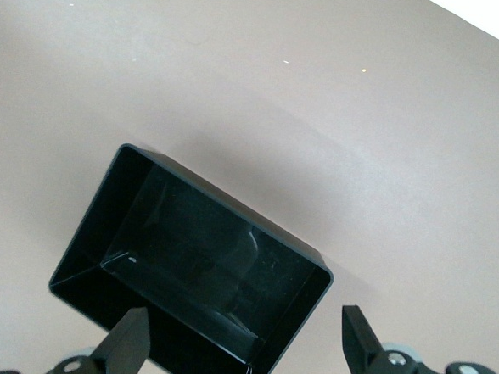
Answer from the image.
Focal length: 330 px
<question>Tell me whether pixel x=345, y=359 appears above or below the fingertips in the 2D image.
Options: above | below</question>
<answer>below</answer>
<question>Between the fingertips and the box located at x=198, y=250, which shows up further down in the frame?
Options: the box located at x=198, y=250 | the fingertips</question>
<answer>the fingertips</answer>
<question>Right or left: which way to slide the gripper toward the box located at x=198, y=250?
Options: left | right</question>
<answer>left</answer>
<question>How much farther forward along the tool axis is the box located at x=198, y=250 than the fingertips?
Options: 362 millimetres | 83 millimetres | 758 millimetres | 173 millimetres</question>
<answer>362 millimetres</answer>
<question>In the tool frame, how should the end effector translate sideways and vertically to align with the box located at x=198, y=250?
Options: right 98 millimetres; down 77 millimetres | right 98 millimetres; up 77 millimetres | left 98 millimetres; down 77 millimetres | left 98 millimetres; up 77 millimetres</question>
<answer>left 98 millimetres; down 77 millimetres</answer>
